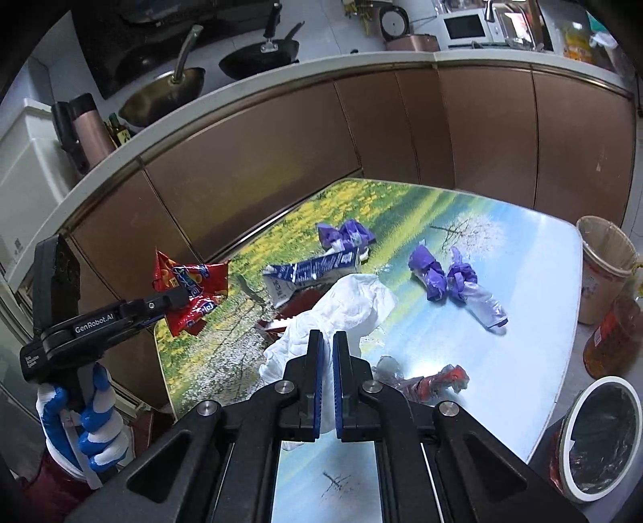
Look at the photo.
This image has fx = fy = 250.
1. What's the depth of the white plastic bag at pixel x=346, y=309 in this frame?
[1] 5.7 inches
[2] 8.4 inches
[1] 5.7 inches
2. What's the depth of the spot at pixel x=233, y=213 in this frame?
[1] 11.3 inches
[2] 23.6 inches
[2] 23.6 inches
3. What's the depth of the spot at pixel x=137, y=289 in this frame?
[1] 20.2 inches
[2] 57.1 inches
[3] 96.0 inches
[4] 34.0 inches
[1] 20.2 inches
4. What's the depth of the spot at pixel x=416, y=322 in this frame?
[1] 19.9 inches
[2] 10.2 inches
[2] 10.2 inches
5. What's the depth of the spot at pixel x=303, y=282 in this frame?
[1] 21.5 inches
[2] 12.4 inches
[2] 12.4 inches
